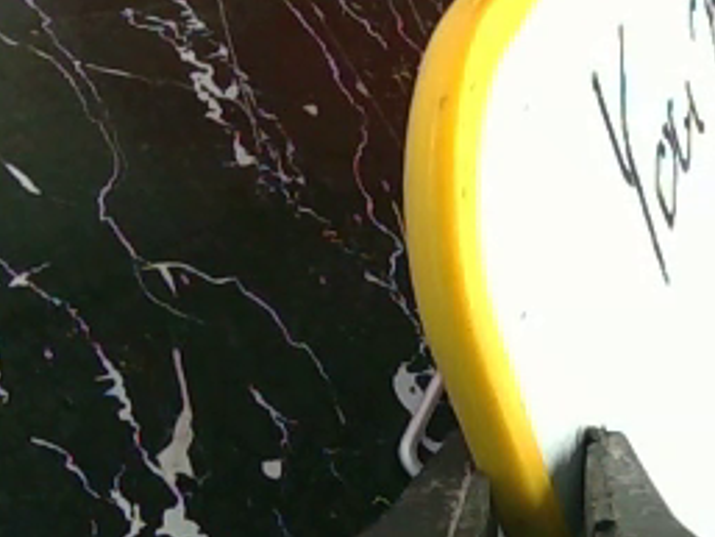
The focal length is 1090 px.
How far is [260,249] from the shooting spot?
1.036 ft

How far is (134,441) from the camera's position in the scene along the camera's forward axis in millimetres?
267

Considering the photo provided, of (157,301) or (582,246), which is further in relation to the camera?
(157,301)

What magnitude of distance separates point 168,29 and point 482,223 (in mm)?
245

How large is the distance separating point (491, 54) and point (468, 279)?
2.4 cm

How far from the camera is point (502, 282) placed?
0.12 metres

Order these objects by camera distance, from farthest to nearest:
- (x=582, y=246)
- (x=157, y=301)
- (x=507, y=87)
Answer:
(x=157, y=301)
(x=582, y=246)
(x=507, y=87)

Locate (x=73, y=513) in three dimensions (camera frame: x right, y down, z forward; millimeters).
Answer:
(-61, 54, 250)

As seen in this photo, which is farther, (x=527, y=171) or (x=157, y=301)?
(x=157, y=301)

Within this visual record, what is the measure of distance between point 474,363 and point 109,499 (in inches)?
6.38

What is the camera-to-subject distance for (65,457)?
25.6 centimetres

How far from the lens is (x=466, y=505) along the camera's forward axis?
112 mm

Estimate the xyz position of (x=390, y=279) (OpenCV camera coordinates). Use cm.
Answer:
(1.1, 0.4, 33.7)

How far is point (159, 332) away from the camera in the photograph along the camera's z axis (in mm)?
284

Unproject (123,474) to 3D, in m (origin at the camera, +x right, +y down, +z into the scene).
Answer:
(-0.053, 0.048, 0.261)

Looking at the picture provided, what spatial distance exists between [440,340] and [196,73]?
0.24 m

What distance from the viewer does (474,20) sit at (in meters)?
0.12

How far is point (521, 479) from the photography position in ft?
0.41

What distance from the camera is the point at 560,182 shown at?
13.6cm

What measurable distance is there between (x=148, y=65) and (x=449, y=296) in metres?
0.23

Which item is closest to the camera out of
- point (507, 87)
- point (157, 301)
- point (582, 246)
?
point (507, 87)

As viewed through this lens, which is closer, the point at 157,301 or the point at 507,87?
the point at 507,87

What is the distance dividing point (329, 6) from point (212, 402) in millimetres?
163
